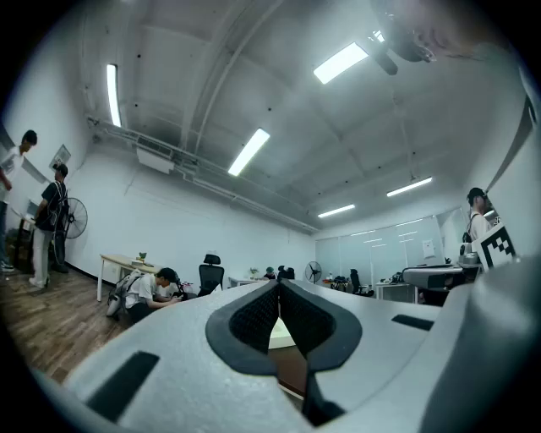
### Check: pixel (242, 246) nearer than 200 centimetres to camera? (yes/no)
No

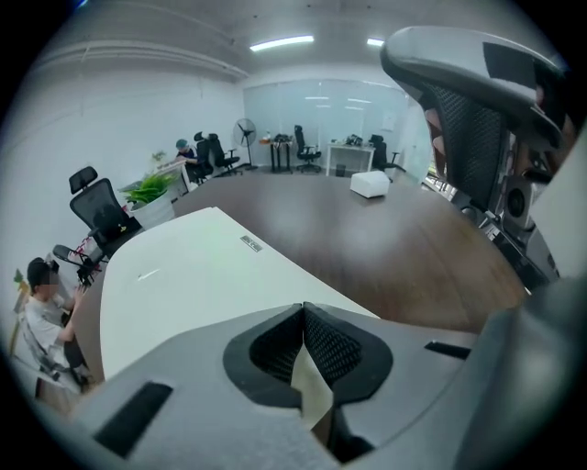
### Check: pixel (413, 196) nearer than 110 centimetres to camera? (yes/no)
Yes

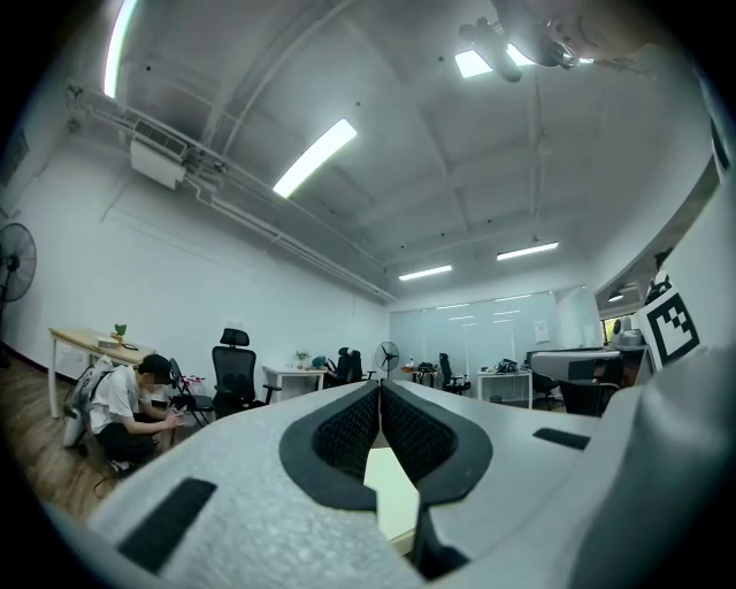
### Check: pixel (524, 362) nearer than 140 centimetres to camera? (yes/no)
No

